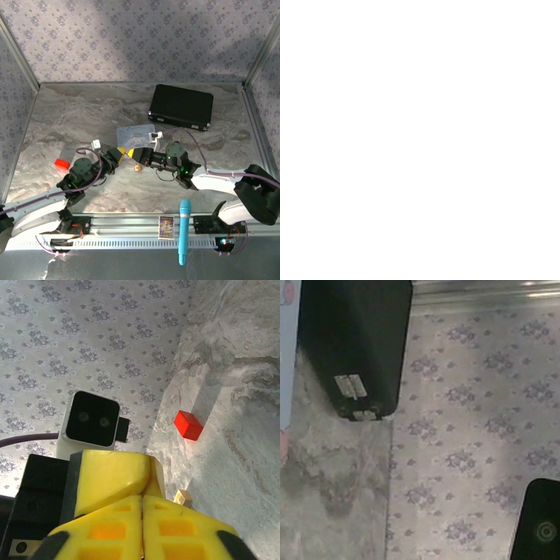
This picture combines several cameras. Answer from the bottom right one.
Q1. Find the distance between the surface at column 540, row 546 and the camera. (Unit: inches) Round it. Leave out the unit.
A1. 7

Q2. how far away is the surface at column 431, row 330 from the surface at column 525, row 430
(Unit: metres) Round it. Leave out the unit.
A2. 0.25

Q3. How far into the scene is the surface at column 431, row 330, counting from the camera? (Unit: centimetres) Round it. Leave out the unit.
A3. 92

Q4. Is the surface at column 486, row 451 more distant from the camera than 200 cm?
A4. nope

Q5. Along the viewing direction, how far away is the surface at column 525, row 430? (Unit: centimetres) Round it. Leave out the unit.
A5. 82

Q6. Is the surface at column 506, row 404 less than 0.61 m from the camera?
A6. nope

